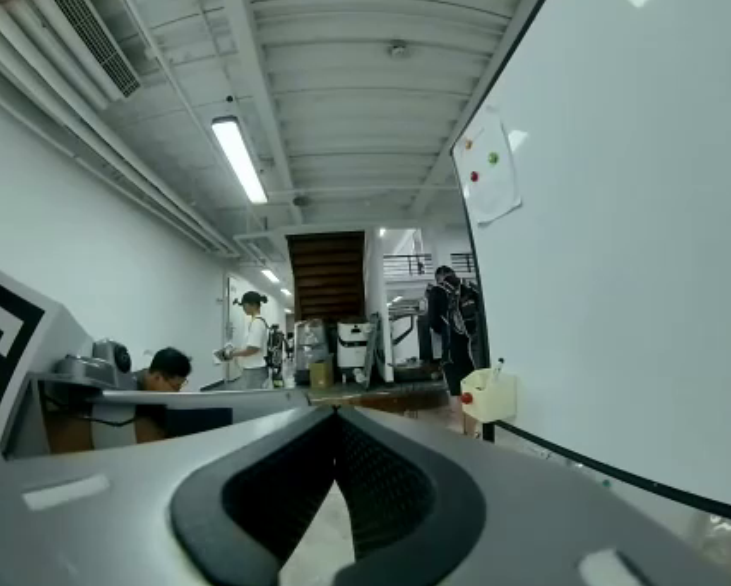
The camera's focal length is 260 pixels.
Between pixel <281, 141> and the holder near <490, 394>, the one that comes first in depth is the holder near <490, 394>.
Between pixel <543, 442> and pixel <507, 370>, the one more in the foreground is pixel <543, 442>.
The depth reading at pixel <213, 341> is 3.36 m.
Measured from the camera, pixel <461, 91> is 1.63 m away.
